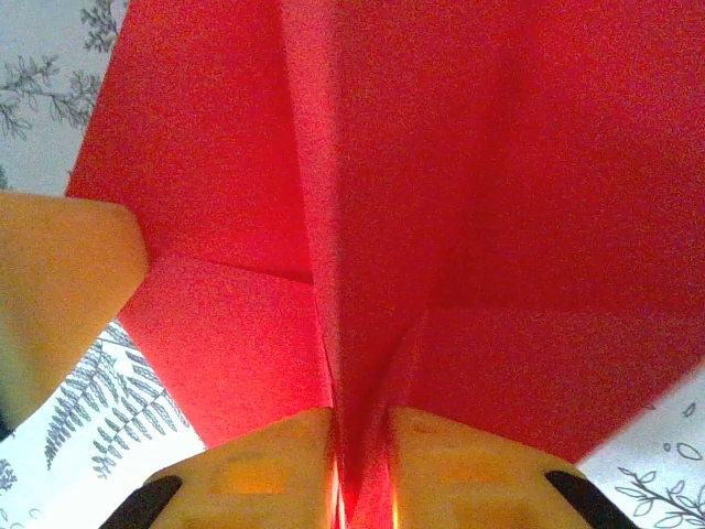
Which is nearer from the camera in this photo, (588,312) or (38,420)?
(588,312)

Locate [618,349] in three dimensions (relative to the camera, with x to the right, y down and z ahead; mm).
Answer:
(57, 19, 92)

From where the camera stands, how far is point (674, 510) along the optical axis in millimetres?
96

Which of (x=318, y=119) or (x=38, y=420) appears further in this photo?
(x=38, y=420)

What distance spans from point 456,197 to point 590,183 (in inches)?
1.07

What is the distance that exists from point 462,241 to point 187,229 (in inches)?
2.82

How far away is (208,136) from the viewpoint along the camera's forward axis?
11.0 cm

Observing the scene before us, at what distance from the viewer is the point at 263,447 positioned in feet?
0.236

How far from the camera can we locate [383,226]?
9.4 centimetres

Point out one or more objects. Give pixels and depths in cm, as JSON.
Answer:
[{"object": "paper", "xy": [442, 165], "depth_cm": 9.2}]

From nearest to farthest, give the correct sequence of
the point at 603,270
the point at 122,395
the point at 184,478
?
the point at 184,478
the point at 603,270
the point at 122,395

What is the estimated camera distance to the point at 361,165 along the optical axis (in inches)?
3.64

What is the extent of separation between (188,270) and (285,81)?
55mm

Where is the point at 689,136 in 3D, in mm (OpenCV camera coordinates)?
(65, -25, 83)

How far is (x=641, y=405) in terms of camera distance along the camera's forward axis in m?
0.094

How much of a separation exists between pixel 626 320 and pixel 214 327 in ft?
0.325

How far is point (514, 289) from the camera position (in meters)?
0.095

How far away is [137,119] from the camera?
11.4 cm
